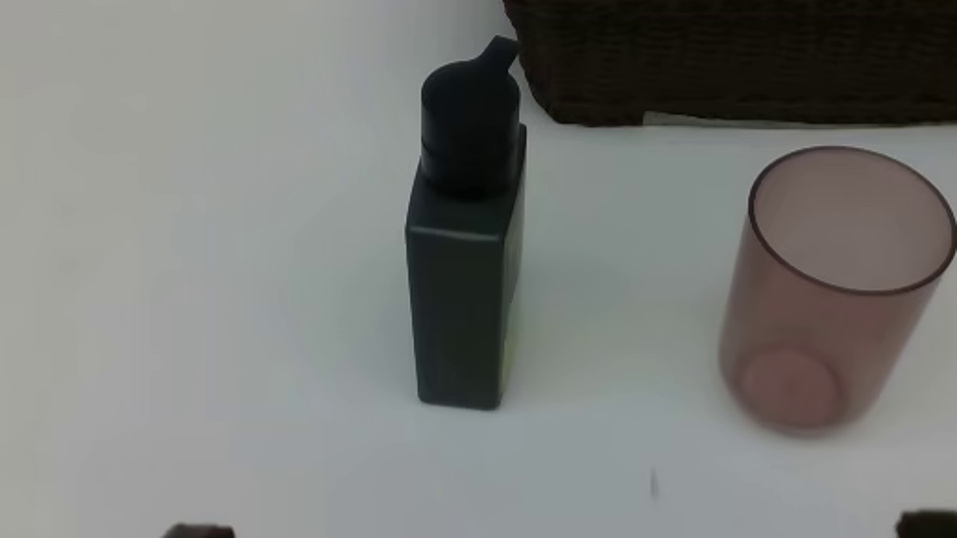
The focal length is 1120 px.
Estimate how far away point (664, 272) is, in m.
0.490
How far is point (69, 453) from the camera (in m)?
0.426
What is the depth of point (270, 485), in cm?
41.9
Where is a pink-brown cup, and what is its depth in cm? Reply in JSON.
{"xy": [850, 237], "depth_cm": 41.2}
